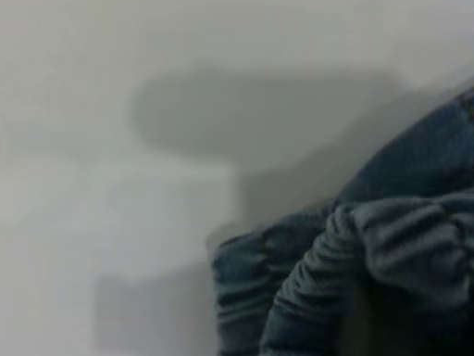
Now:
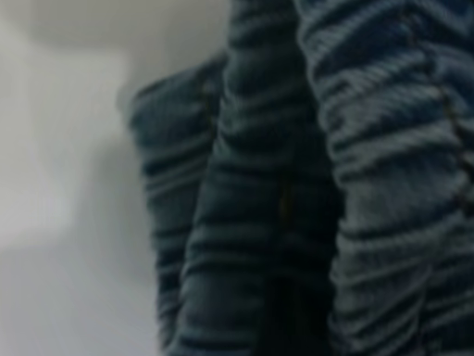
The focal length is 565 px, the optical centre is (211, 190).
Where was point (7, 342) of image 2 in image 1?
out of view
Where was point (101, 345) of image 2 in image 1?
out of view
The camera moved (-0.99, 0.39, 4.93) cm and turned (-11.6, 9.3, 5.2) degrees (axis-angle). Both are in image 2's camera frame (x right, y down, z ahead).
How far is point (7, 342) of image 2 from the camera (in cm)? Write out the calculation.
Same point in image 1: out of view, so can't triangulate
Estimated depth ~ 18.8 cm
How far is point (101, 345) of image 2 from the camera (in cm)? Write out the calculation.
Same point in image 1: out of view, so can't triangulate
Estimated depth ~ 19.2 cm
